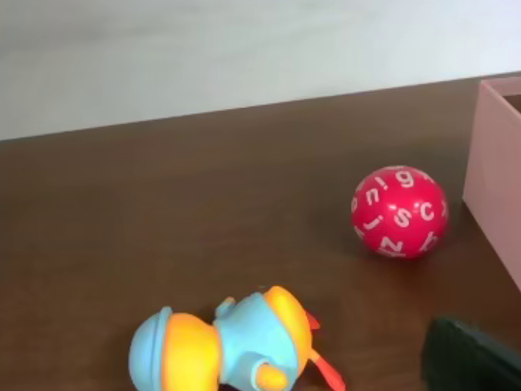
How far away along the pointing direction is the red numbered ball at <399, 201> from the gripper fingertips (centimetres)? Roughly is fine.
21 centimetres
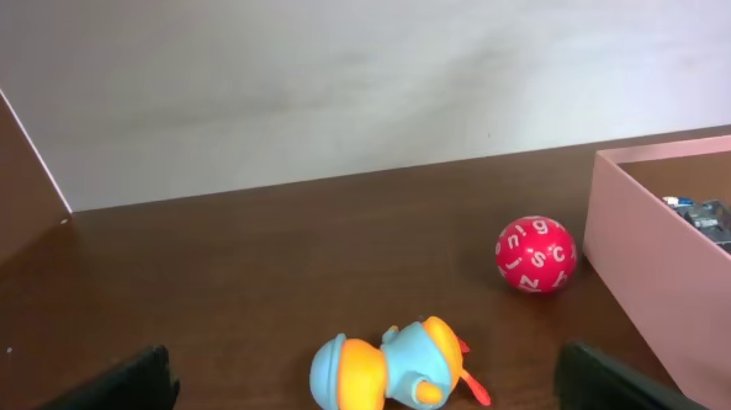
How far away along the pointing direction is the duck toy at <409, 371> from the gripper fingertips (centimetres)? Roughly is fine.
11 centimetres
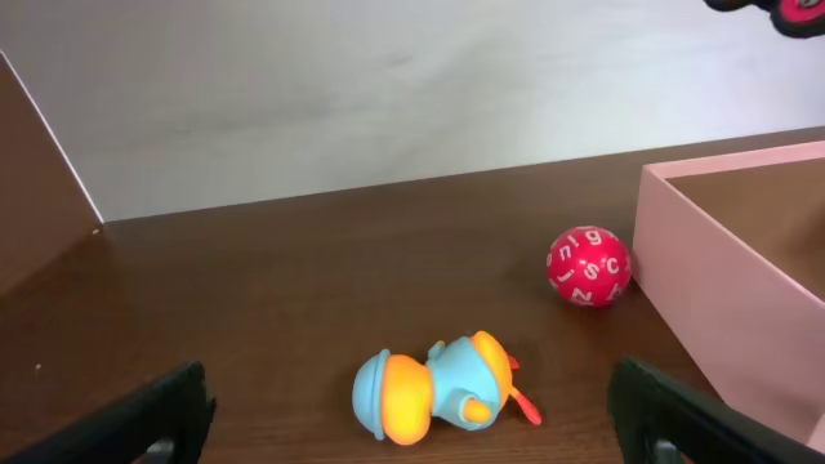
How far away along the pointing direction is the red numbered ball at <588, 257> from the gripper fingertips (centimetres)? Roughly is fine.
21 centimetres
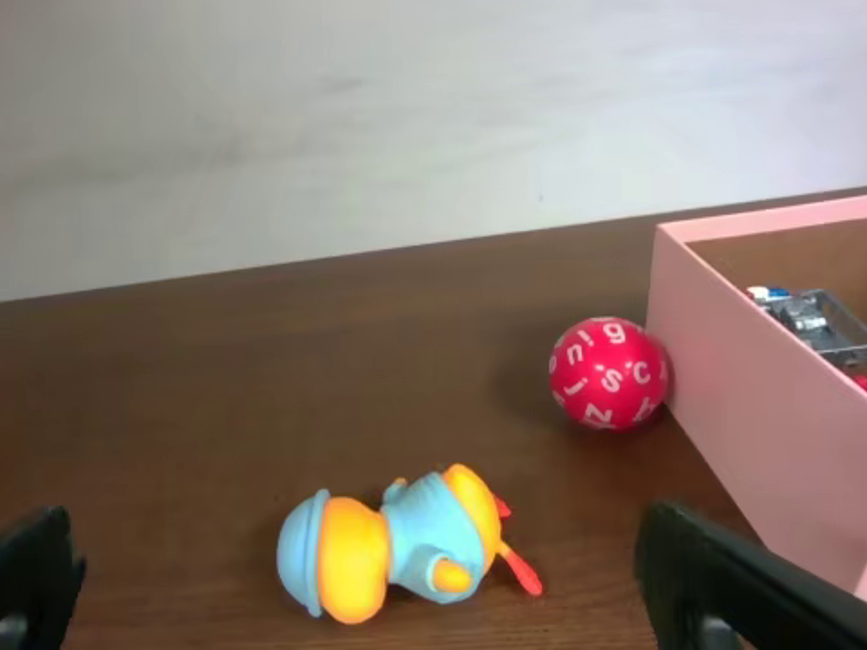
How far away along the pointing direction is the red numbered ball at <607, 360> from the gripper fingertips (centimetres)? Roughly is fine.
21 centimetres
